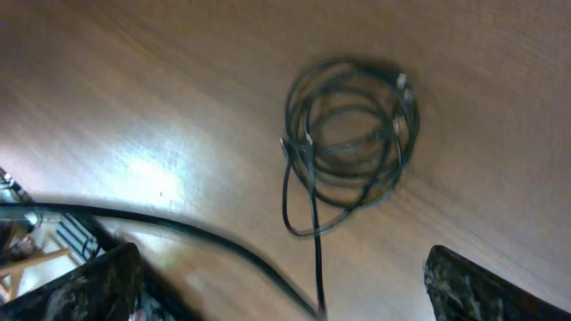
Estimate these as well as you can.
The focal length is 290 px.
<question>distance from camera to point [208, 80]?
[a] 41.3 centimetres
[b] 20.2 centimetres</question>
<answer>a</answer>
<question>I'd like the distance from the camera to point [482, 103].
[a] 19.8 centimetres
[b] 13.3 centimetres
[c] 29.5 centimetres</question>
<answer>c</answer>
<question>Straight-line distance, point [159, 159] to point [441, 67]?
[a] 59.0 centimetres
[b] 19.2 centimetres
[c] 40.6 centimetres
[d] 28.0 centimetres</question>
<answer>c</answer>
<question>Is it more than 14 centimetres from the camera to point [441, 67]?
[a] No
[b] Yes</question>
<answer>b</answer>
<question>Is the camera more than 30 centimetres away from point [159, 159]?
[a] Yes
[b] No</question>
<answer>a</answer>
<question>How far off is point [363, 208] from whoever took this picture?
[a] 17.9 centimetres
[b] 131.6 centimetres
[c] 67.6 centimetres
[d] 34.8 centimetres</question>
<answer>d</answer>
